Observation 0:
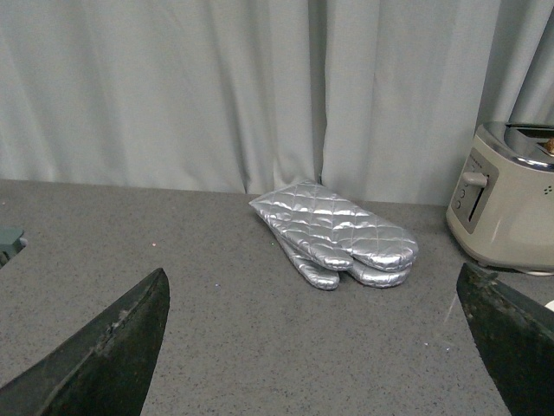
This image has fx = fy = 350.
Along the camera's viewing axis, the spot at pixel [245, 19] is 53.7 cm out.
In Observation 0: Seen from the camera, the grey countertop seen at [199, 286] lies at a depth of 48.5 cm.
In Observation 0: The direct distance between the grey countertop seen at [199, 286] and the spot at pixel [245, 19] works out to 41.3 cm.
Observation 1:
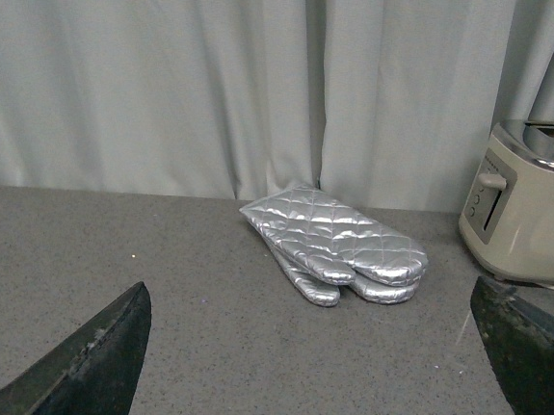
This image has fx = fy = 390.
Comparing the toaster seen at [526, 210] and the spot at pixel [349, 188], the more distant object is the spot at pixel [349, 188].
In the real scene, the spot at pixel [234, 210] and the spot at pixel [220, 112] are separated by 16.7 cm, point to point.
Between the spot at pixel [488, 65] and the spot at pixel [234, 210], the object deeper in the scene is the spot at pixel [234, 210].
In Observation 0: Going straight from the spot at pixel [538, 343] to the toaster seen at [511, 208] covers 48.3 cm.
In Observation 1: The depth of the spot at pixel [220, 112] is 62.7 cm.
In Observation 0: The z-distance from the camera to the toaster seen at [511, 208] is 47.1 cm.
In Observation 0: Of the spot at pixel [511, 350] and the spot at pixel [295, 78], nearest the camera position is the spot at pixel [511, 350].
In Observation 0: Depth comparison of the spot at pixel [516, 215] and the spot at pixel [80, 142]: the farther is the spot at pixel [80, 142].
